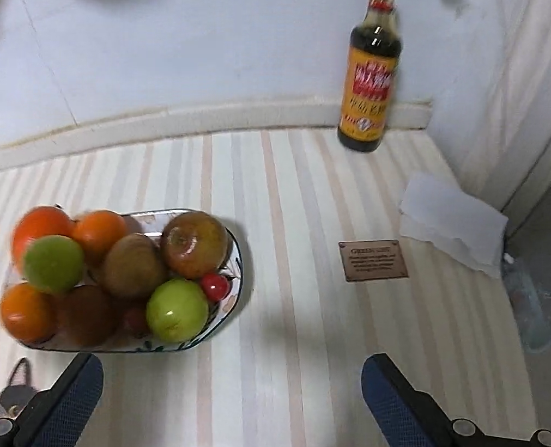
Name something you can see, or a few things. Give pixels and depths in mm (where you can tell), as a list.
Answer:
- oval patterned plate (242, 268)
- small brown tag (374, 260): 354 mm
- dark sauce bottle (370, 73): 357 mm
- white paper (451, 219): 365 mm

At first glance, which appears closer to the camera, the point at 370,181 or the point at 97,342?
the point at 97,342

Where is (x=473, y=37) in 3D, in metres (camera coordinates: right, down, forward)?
(0.293, -0.275, 0.372)

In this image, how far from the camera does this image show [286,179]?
0.42 meters

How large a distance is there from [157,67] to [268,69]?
14.4 cm

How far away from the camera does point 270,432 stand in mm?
247

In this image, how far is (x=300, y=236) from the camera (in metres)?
0.37

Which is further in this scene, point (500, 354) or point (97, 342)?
point (500, 354)

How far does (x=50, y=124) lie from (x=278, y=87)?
1.116 ft

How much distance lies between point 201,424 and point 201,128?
0.38 m

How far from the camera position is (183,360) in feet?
0.92

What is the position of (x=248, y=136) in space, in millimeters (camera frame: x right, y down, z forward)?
(-36, -124, 467)

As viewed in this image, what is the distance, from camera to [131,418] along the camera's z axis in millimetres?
244

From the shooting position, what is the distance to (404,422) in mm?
79

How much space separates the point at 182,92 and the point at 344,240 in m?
0.29

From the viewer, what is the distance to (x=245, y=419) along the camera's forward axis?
25.3 centimetres

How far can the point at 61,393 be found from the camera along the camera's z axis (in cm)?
7.3

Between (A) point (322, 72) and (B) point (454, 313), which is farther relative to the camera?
(A) point (322, 72)
